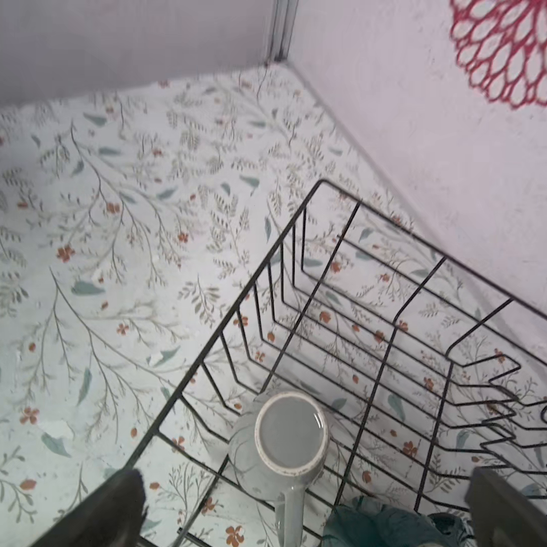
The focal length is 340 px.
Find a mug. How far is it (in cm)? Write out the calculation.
Location: (279, 439)
Endpoints: (229, 453), (314, 478)
Apparent span = sqrt((314 - 229)**2 + (478 - 453)**2) = 89 px
Physical span ~ 6.7 cm
Depth = focal length * physical span / apparent span = 340 * 6.7 / 89 = 25.6 cm
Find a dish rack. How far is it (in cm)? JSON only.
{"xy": [451, 380], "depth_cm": 43.5}
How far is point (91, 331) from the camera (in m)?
0.353
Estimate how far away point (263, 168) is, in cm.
51.6
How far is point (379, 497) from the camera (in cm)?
35.4
